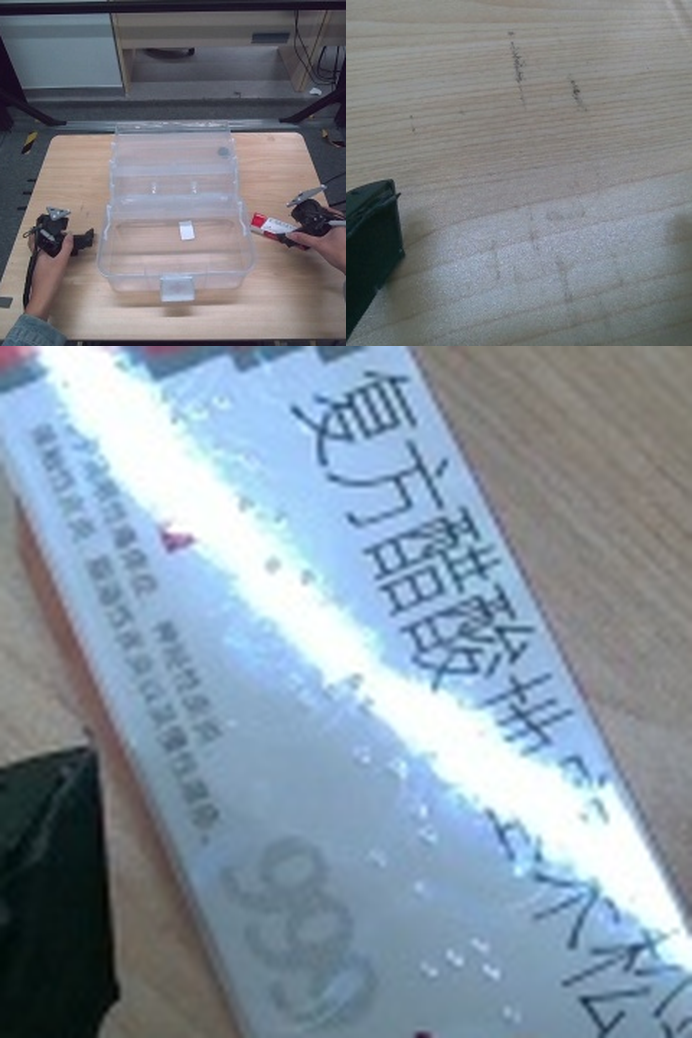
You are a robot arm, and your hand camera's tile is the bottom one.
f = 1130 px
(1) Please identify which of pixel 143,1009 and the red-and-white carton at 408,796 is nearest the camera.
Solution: red-and-white carton at 408,796
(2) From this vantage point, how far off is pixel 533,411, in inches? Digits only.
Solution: 5.3
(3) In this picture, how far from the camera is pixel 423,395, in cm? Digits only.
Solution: 10.7
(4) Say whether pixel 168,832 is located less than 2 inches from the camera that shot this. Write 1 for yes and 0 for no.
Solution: 0
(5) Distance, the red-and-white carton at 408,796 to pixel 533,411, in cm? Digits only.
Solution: 5.8
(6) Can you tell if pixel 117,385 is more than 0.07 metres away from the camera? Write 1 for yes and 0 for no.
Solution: 1
